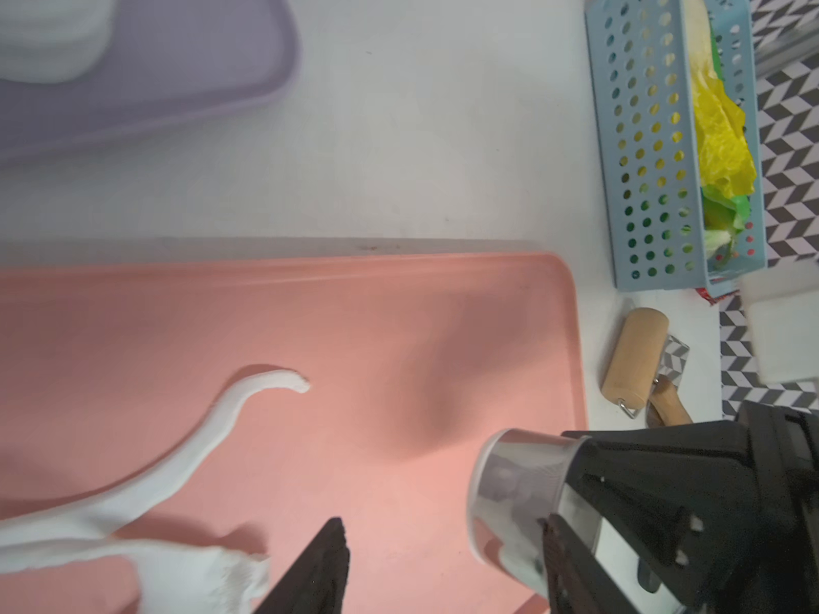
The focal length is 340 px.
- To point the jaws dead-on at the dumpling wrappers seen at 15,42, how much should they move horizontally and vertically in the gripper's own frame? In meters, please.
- 0.136m to the left / 0.114m up.
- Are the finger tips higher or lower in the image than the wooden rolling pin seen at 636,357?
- Lower.
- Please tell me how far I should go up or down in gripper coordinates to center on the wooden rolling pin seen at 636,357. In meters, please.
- 0.096m down.
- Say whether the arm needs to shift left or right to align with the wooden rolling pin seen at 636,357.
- Right.
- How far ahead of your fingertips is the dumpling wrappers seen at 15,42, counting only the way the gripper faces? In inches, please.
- Roughly 3.2in.
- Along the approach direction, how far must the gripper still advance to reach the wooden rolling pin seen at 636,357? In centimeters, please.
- Roughly 22.7cm.
